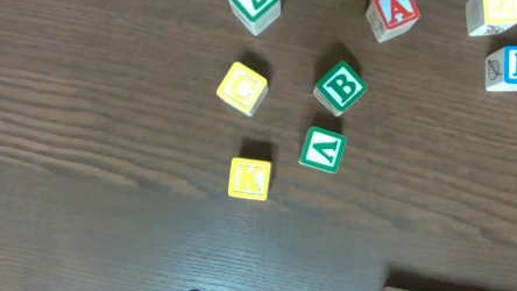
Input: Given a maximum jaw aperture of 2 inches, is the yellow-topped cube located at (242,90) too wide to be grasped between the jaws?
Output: No.
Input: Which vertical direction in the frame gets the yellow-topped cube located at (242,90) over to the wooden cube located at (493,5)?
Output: up
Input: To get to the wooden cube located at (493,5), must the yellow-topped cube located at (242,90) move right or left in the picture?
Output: right
